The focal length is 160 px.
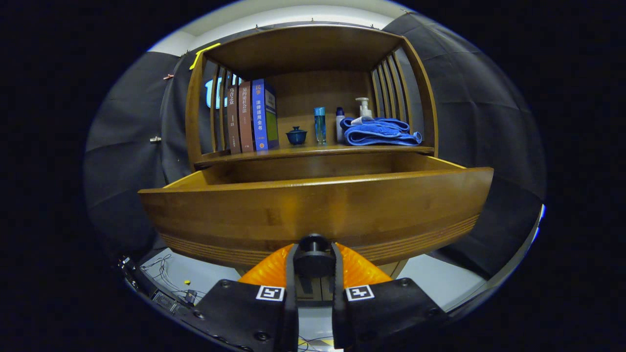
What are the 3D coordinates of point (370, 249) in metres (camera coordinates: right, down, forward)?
(0.056, 0.079, 0.146)

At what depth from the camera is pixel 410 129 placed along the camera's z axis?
0.344 metres

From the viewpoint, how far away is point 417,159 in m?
0.296

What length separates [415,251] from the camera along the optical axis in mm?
146

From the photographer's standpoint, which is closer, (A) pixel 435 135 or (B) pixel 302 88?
(A) pixel 435 135

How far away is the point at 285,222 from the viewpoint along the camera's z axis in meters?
0.136

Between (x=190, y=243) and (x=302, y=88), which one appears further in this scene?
(x=302, y=88)

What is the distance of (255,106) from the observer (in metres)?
0.402

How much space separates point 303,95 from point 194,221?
60.3cm

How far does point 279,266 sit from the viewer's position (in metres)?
0.098

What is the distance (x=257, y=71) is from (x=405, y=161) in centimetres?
61.8

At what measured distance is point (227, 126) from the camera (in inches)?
16.08

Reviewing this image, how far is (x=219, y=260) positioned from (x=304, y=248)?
11.8cm

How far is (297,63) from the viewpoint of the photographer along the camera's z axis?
41.9 cm

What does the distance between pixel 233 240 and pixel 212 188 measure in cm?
6.5

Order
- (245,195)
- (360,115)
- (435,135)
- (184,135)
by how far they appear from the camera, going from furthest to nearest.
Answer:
(184,135), (360,115), (435,135), (245,195)

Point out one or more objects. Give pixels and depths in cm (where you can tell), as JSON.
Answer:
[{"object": "wooden drawer", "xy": [313, 210], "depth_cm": 13.4}, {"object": "folded blue towel", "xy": [381, 132], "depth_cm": 30.5}, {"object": "pale floor", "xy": [171, 278]}, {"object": "pump dispenser", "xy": [363, 108], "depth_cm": 48.3}, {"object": "white bottle", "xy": [339, 129]}, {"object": "small blue lidded cup", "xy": [296, 135], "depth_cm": 48.6}]

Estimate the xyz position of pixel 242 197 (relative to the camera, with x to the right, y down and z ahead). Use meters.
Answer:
(-0.064, 0.015, 0.129)
